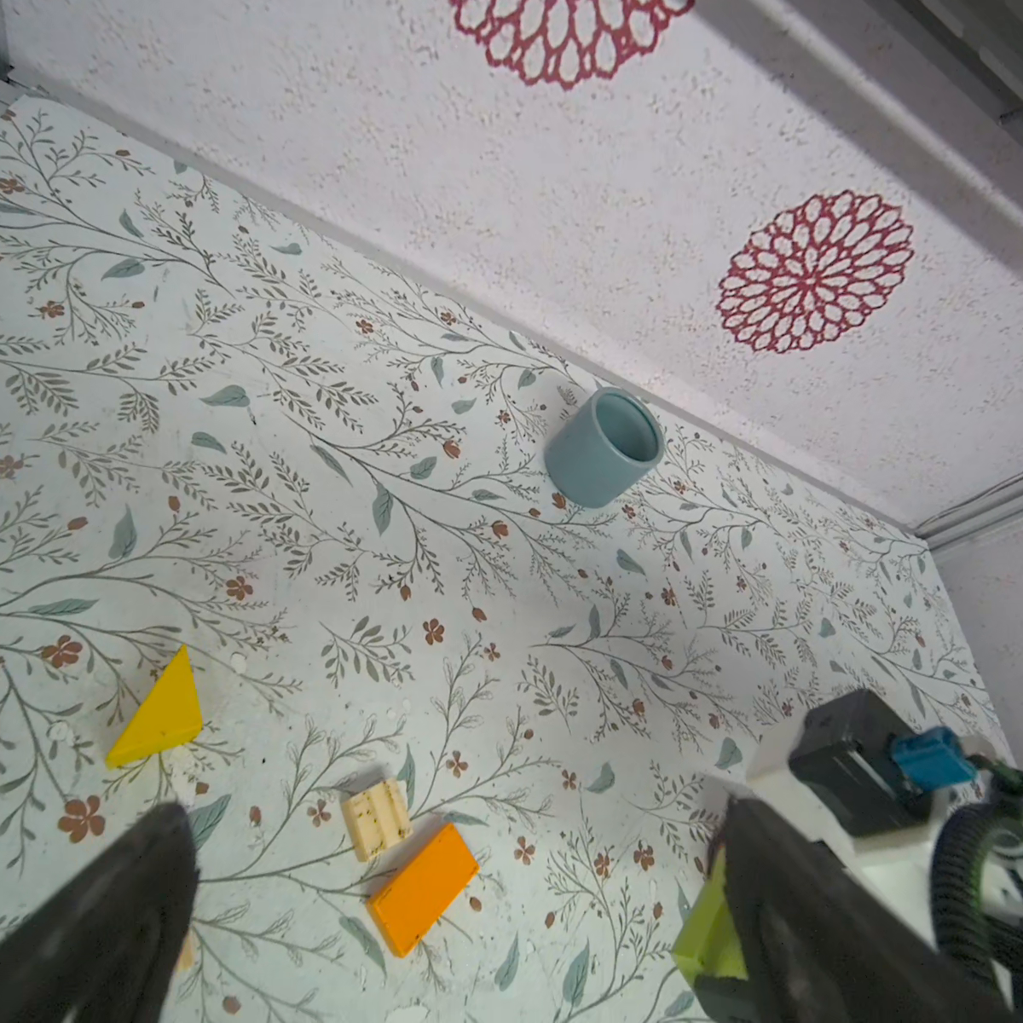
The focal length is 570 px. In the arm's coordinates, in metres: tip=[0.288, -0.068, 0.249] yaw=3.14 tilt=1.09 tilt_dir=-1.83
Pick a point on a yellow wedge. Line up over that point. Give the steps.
Yellow wedge: at (161, 711)
Where the gripper would land: (237, 882)
Offset right in the image: about -0.051 m
Offset up in the image: about 0.065 m
Image right, in the arm's axes = (cos(yaw), sin(yaw)) = (cos(3.14), sin(3.14)) = (-1.000, 0.002)
Image up, in the arm's axes = (-sin(yaw), cos(yaw)) = (-0.002, -1.000)
Move = offset right * image right + offset up * image up = -0.051 * (-1.000, 0.002) + 0.065 * (-0.002, -1.000) = (0.051, -0.065) m
New position = tip + move = (0.288, -0.068) + (0.051, -0.065) = (0.339, -0.133) m
Distance to move = sqrt(0.051^2 + (-0.065)^2) = 0.083 m
Lined up already (within 0.02 m)? 0.083 >= 0.02, so no
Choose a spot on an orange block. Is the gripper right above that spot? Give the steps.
Orange block: at (424, 887)
Where the gripper would land: (237, 882)
Offset right in the image: about 0.092 m
Offset up in the image: about -0.003 m
Image right, in the arm's axes = (cos(yaw), sin(yaw)) = (cos(3.14), sin(3.14)) = (-1.000, 0.002)
Image up, in the arm's axes = (-sin(yaw), cos(yaw)) = (-0.002, -1.000)
Move = offset right * image right + offset up * image up = 0.092 * (-1.000, 0.002) + (-0.003) * (-0.002, -1.000) = (-0.092, 0.003) m
New position = tip + move = (0.288, -0.068) + (-0.092, 0.003) = (0.196, -0.065) m
Distance to move = sqrt((-0.092)^2 + 0.003^2) = 0.092 m
Lined up (within 0.02 m)? 0.092 >= 0.02, so no
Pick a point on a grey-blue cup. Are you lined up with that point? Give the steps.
Grey-blue cup: at (603, 448)
Where the gripper would land: (237, 882)
Offset right in the image: about 0.216 m
Offset up in the image: about 0.273 m
Image right, in the arm's axes = (cos(yaw), sin(yaw)) = (cos(3.14), sin(3.14)) = (-1.000, 0.002)
Image up, in the arm's axes = (-sin(yaw), cos(yaw)) = (-0.002, -1.000)
Move = offset right * image right + offset up * image up = 0.216 * (-1.000, 0.002) + 0.273 * (-0.002, -1.000) = (-0.217, -0.273) m
New position = tip + move = (0.288, -0.068) + (-0.217, -0.273) = (0.071, -0.341) m
Distance to move = sqrt((-0.217)^2 + (-0.273)^2) = 0.349 m
Lined up (within 0.02 m)? 0.349 >= 0.02, so no
